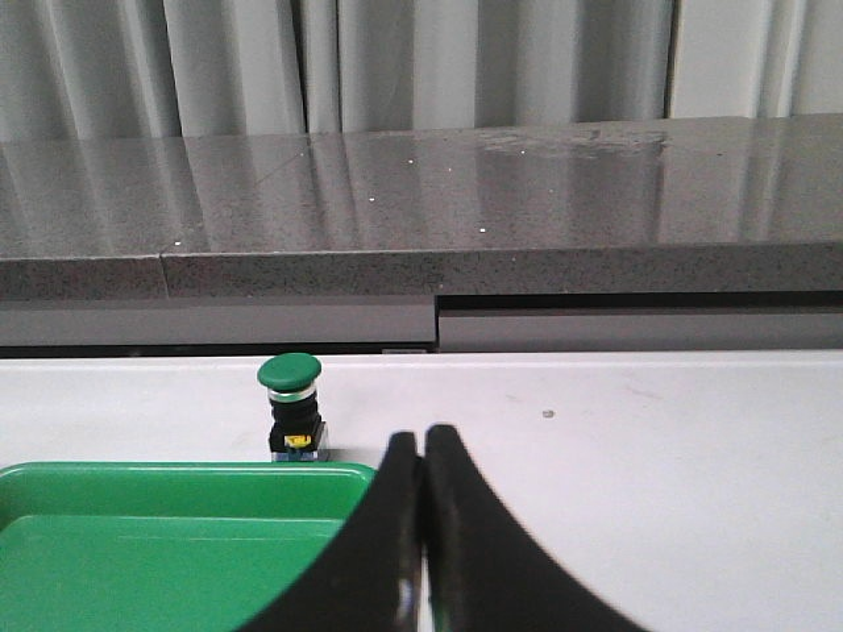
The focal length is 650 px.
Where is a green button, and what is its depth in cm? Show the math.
Location: (291, 371)
Endpoints: (258, 372), (320, 372)
Size in the image = 320 − 258 = 62 px
Real size ≈ 3.7 cm
Depth = focal length × real size ÷ size in the image = 650 × 3.7 ÷ 62 = 38.8 cm
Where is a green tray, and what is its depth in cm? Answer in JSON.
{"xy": [112, 547], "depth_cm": 37.1}
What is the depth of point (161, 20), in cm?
98.6
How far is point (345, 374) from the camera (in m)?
0.54
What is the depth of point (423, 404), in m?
0.49
